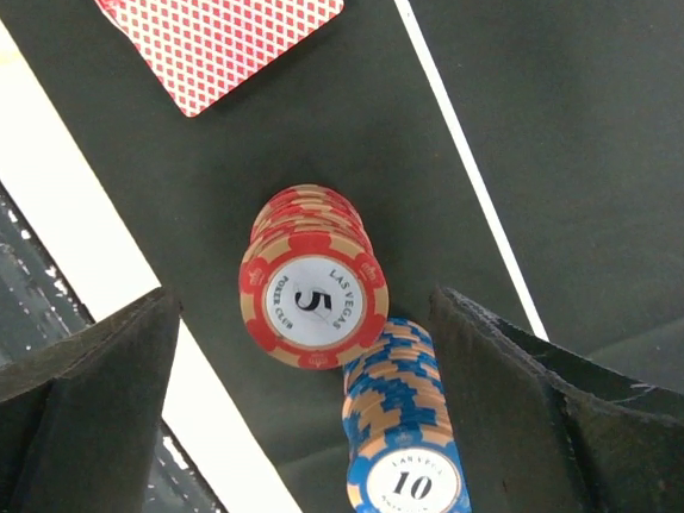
the red-backed card deck left-right offset from the jaws = Left: 3 cm
forward reach from the fingertips to the red-backed card deck = 8 cm
